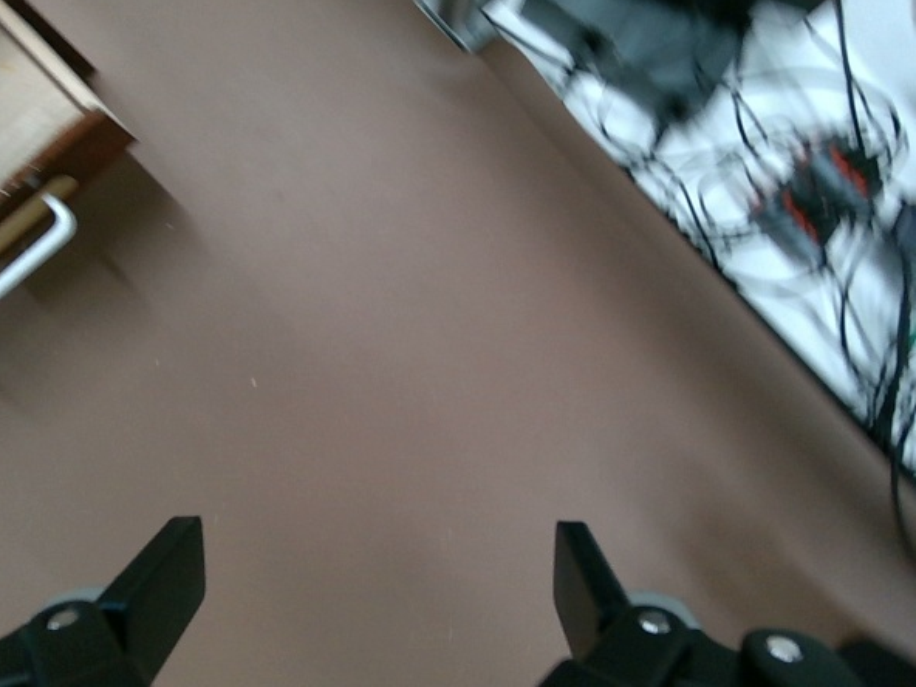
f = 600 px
Input: I'm the arm. In my wrist camera, how far is the handle above or below where I'm pointing, in centimeters? Tell me briefly.
Output: Shift 7.1 cm up to line up.
